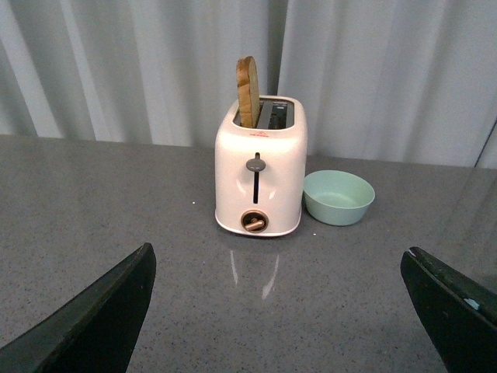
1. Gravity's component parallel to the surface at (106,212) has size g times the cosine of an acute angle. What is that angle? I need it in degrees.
90
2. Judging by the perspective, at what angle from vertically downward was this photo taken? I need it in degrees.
60
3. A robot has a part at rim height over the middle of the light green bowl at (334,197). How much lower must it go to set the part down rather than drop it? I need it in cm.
4.3
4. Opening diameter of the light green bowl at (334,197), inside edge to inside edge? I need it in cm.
12.2
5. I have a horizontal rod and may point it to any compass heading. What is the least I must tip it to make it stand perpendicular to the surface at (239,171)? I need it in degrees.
0
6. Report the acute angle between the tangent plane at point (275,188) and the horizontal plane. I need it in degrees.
90
